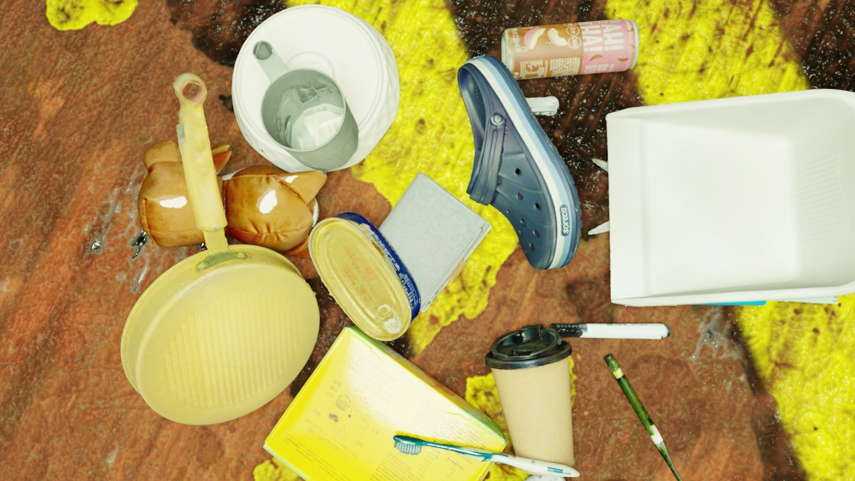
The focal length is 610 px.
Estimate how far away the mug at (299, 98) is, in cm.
63.9
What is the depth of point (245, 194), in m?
0.62
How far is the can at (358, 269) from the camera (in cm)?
66.8
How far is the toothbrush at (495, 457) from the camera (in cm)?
61.7
